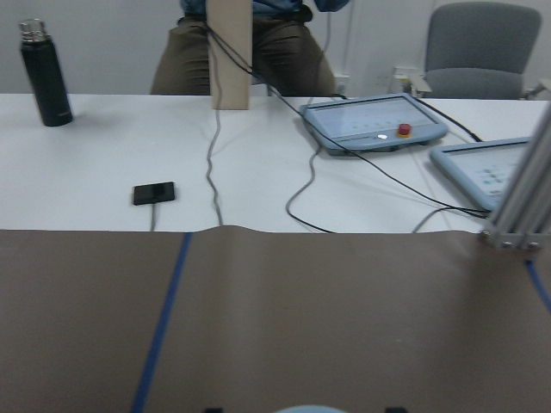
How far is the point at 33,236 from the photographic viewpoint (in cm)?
42.6

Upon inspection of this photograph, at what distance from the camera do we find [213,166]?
0.679 meters

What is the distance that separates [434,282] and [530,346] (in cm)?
9.6

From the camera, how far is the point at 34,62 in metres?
0.707

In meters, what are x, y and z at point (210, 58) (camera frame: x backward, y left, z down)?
(-0.811, 0.132, -0.305)

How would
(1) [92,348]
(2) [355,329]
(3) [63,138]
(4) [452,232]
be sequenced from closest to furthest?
(1) [92,348], (2) [355,329], (4) [452,232], (3) [63,138]

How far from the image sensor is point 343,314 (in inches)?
14.53

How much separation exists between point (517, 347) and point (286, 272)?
0.218 m

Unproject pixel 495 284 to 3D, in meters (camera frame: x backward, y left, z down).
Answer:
(-0.409, -0.225, 0.078)

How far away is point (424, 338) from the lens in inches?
13.94

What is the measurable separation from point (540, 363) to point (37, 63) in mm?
846

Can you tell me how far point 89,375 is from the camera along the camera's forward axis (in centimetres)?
31.1

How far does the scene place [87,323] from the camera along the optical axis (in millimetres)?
348

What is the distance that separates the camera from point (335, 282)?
0.397m

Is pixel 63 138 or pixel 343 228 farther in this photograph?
pixel 63 138

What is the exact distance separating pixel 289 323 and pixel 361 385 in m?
0.079

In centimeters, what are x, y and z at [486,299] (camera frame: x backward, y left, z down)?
(-39.2, -20.8, 9.0)

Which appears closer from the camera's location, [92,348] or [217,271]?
[92,348]

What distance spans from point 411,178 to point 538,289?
26.5 cm

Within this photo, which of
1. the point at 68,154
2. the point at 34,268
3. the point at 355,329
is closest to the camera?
the point at 355,329

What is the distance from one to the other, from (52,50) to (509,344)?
821 millimetres

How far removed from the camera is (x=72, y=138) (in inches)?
29.36
